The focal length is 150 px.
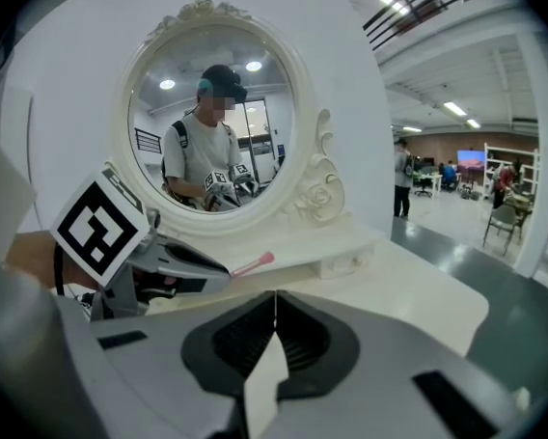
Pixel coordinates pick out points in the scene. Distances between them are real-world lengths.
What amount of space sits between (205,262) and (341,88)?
0.563 metres

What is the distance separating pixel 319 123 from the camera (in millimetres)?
321

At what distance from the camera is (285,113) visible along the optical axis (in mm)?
3532

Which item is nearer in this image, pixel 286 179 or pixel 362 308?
pixel 362 308

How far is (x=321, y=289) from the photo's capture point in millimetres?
314

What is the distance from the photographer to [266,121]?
3516 millimetres

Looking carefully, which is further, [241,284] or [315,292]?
[241,284]

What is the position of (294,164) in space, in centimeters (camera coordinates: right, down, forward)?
(5.2, -13.9, 35.0)

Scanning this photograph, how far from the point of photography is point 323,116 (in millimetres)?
315

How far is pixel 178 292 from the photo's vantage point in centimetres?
13.5

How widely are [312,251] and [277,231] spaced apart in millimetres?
120

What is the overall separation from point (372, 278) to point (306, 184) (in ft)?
0.962

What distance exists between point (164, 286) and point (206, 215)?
25.8cm

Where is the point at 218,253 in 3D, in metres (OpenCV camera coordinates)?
(-0.148, 0.091, 0.372)

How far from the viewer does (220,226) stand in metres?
0.359

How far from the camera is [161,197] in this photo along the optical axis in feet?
1.083
